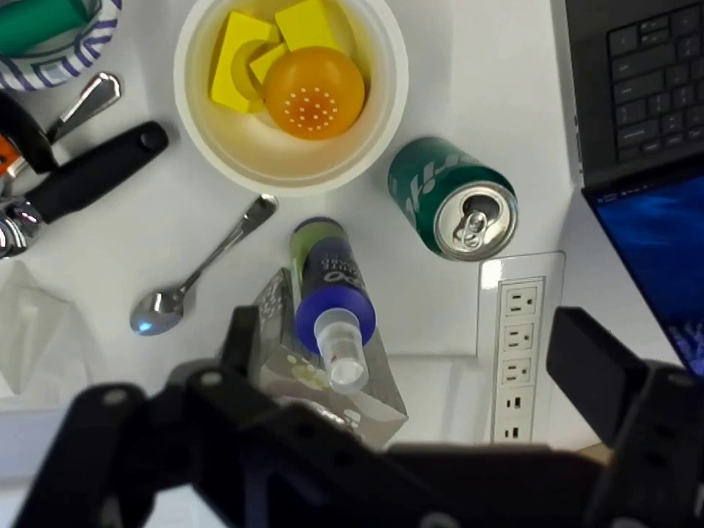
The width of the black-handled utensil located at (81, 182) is 3.2 centimeters.
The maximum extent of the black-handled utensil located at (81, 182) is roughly 11.6 centimeters.
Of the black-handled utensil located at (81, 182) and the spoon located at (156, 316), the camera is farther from the spoon.
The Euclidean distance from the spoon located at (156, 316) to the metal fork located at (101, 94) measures 18.7 centimeters.
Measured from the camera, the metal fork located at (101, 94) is 40.1 centimeters away.
